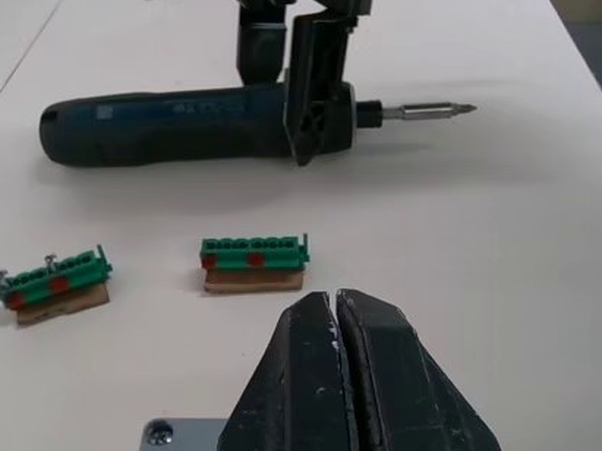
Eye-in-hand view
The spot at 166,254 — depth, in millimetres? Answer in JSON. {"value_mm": 278}
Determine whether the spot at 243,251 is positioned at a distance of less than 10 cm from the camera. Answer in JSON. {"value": false}
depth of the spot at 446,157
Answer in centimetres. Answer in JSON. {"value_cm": 32.4}
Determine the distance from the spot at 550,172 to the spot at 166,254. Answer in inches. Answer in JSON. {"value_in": 8.1}
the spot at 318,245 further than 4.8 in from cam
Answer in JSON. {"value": true}
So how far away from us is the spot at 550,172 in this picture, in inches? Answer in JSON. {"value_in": 12.4}
